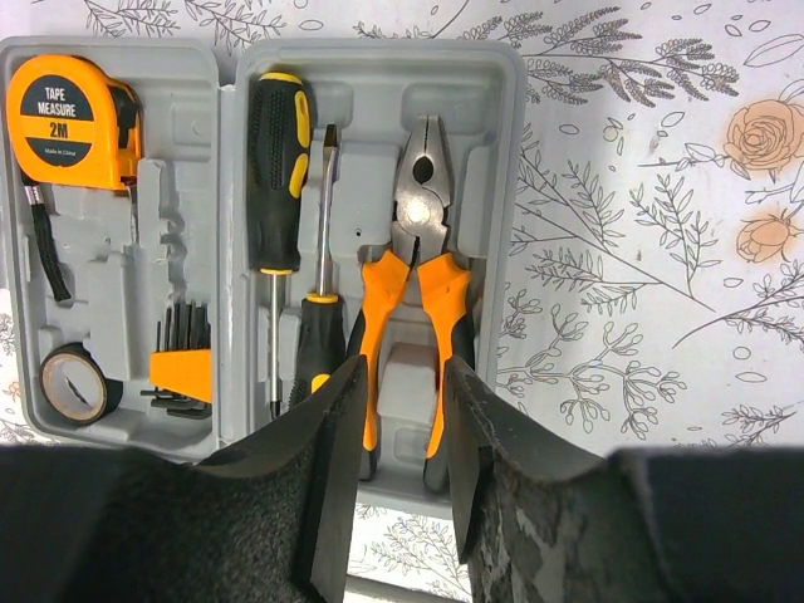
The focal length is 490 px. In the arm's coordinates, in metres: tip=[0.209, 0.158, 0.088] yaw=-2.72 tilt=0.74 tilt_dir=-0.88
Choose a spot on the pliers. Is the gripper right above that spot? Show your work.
Pliers: pixel (422, 191)
Spot straight below the gripper: (437, 330)
Error right in the picture ≈ -0.006 m
Error up in the picture ≈ 0.057 m
Picture right, in the arm's axes = (cos(yaw), sin(yaw)) = (cos(-2.72), sin(-2.72)) = (-0.912, -0.409)
Picture up, in the arm's axes = (-sin(yaw), cos(yaw)) = (0.409, -0.912)
Move = error right * picture right + error up * picture up = -0.006 * (-0.912, -0.409) + 0.057 * (0.409, -0.912) = (0.029, -0.050) m
New position = tip + move = (0.209, 0.158) + (0.029, -0.050) = (0.238, 0.108) m
Length of the move = sqrt(0.029^2 + (-0.050)^2) = 0.058 m
Lined up (within 0.02 m)? 0.058 >= 0.02, so no
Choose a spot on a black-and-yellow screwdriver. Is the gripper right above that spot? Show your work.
Black-and-yellow screwdriver: pixel (280, 132)
Spot straight below the gripper: (437, 330)
Error right in the picture ≈ -0.065 m
Error up in the picture ≈ 0.081 m
Picture right, in the arm's axes = (cos(yaw), sin(yaw)) = (cos(-2.72), sin(-2.72)) = (-0.912, -0.409)
Picture up, in the arm's axes = (-sin(yaw), cos(yaw)) = (0.409, -0.912)
Move = error right * picture right + error up * picture up = -0.065 * (-0.912, -0.409) + 0.081 * (0.409, -0.912) = (0.092, -0.047) m
New position = tip + move = (0.209, 0.158) + (0.092, -0.047) = (0.301, 0.111) m
Length of the move = sqrt(0.092^2 + (-0.047)^2) = 0.103 m
Lined up (within 0.02 m)? 0.103 >= 0.02, so no
